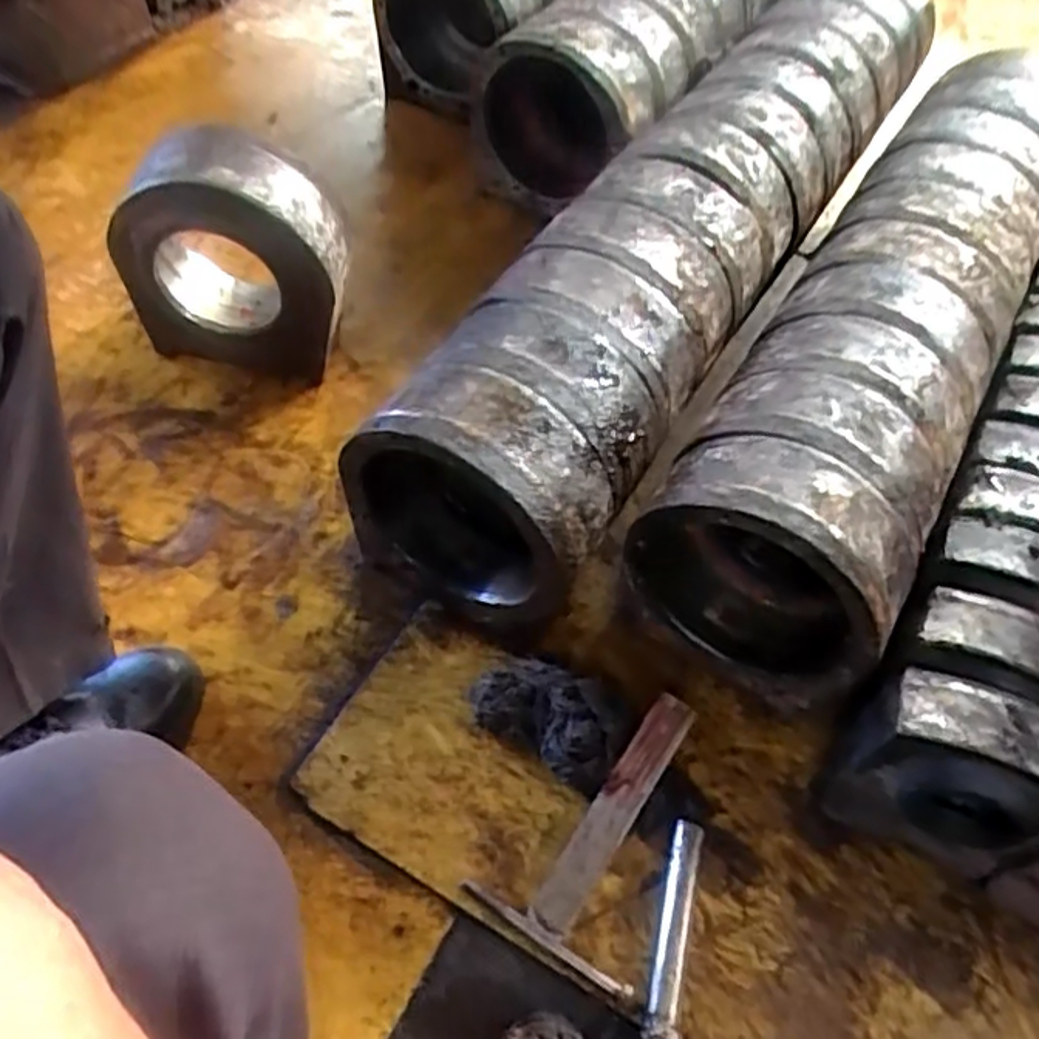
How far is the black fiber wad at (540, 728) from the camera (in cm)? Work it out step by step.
Opposite edges: (481, 675), (614, 762)
True size ≈ 14.0 cm
Size in the image = √((614 − 481)² + (762 − 675)²) = 159 px
Focal length ≈ 870 px
Depth = focal length × true size ÷ size in the image = 870 × 14.0 ÷ 159 = 76.6 cm
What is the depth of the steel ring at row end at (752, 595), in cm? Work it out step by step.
Opposite edges: (634, 521), (867, 674)
True size ≈ 24.2 cm
Size in the image = √((867 − 634)² + (674 − 521)²) = 279 px
Depth = focal length × true size ÷ size in the image = 870 × 24.2 ÷ 279 = 75.5 cm
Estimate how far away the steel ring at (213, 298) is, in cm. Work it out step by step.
Opposite edges: (226, 124), (226, 363)
True size ≈ 22.2 cm
Size in the image = 363 − 124 = 239 px
Depth = focal length × true size ÷ size in the image = 870 × 22.2 ÷ 239 = 80.8 cm
